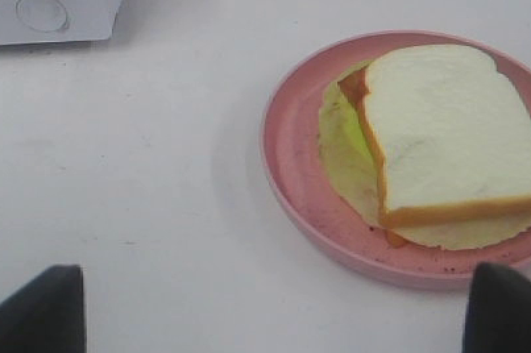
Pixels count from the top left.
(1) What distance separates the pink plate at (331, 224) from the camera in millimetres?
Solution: 418 millimetres
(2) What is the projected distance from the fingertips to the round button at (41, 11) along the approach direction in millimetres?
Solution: 396 millimetres
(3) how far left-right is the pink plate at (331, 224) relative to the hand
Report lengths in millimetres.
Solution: right by 40 millimetres
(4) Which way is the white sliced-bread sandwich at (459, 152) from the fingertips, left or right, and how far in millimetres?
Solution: right by 116 millimetres
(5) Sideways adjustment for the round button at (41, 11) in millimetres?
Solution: left by 167 millimetres
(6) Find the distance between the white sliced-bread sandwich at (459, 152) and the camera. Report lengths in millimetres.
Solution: 399 millimetres
